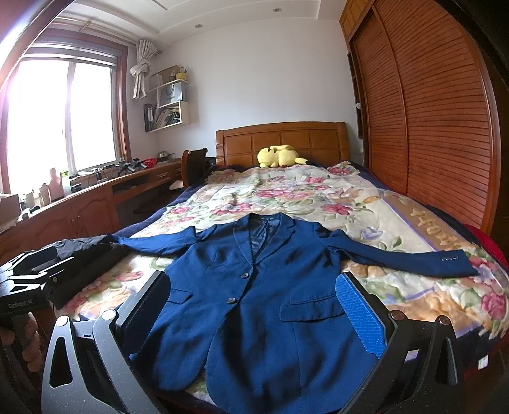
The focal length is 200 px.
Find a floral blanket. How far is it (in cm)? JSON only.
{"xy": [334, 197], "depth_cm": 94.1}
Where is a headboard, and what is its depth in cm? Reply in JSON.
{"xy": [322, 143], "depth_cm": 178.2}
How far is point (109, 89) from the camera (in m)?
1.312
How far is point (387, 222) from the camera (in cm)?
58.9
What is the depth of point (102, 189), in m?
1.061
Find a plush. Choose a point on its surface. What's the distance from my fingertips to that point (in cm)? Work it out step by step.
Where the fingertips would meet: at (255, 270), depth: about 12.9 cm
Plush: at (278, 155), depth: about 168.3 cm
Forward = object depth - fingertip depth = 168.3 - 12.9 = 155.4 cm
Right of the fingertips: about 21.4 cm
Down from the fingertips: about -56.4 cm
Distance = sqrt(forward^2 + right^2 + down^2) = sqrt(155.4^2 + 21.4^2 + (-56.4)^2) = 166.7 cm
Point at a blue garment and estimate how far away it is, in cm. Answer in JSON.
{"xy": [253, 311], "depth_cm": 32.4}
